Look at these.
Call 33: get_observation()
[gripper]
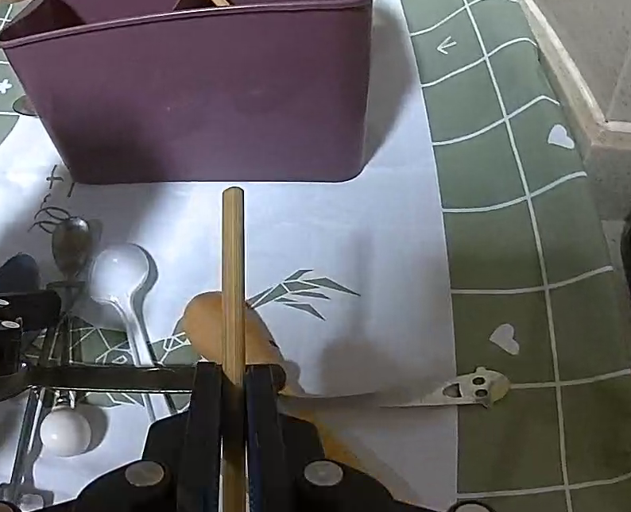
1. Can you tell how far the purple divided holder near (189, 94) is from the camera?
21.9 cm
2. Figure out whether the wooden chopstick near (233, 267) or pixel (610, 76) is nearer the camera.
the wooden chopstick near (233, 267)
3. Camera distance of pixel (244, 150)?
25.0 cm
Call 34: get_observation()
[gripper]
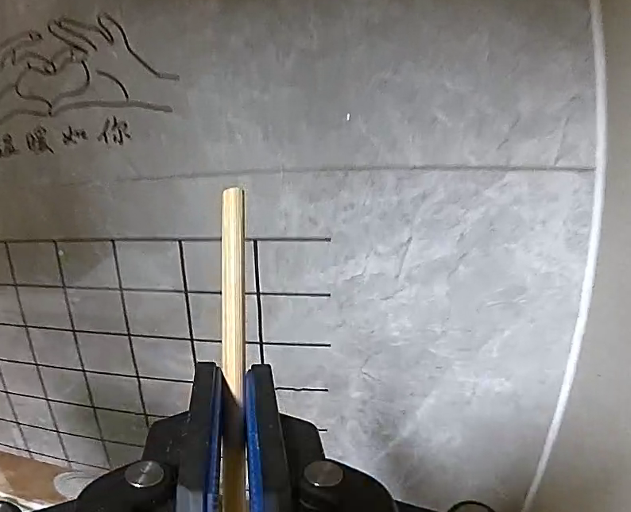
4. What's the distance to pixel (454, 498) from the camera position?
29.6 cm
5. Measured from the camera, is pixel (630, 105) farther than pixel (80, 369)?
nope
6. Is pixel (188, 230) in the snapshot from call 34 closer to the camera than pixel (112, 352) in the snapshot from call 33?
nope
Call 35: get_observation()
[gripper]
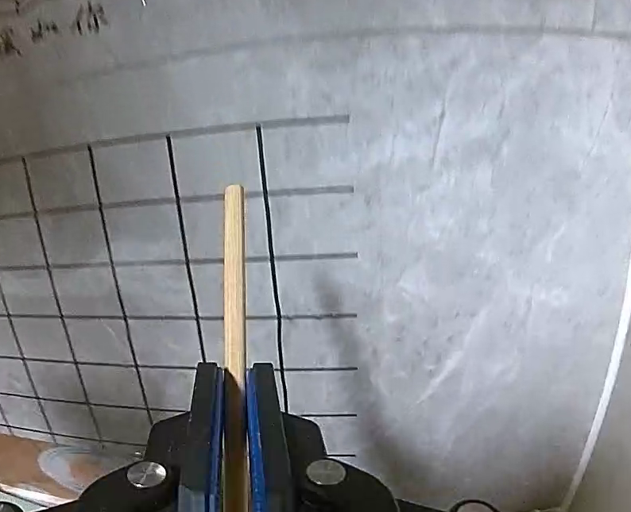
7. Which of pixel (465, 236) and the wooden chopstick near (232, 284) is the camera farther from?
pixel (465, 236)
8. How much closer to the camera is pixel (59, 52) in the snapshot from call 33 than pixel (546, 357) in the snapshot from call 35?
3.7 cm
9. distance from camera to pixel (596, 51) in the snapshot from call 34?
19.9 cm
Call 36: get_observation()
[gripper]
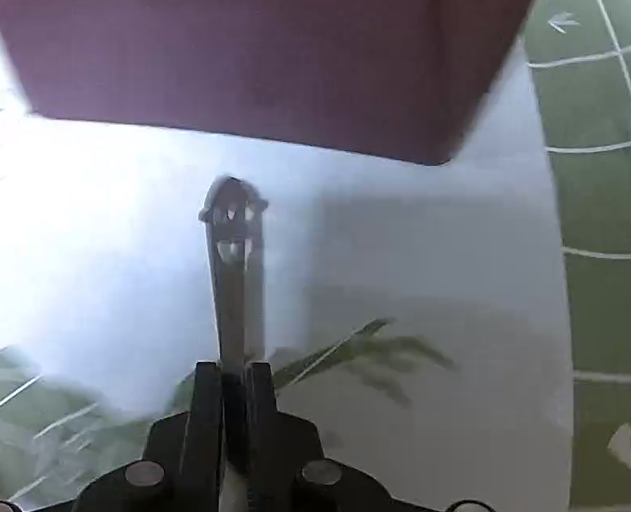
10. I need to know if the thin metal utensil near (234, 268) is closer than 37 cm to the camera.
yep
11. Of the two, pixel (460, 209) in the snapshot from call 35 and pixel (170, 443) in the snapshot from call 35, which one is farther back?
pixel (460, 209) in the snapshot from call 35
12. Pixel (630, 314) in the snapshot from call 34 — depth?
19.4 cm
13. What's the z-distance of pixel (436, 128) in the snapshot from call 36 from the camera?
16.0 cm
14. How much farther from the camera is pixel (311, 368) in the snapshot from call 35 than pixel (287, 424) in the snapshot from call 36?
14.0 cm
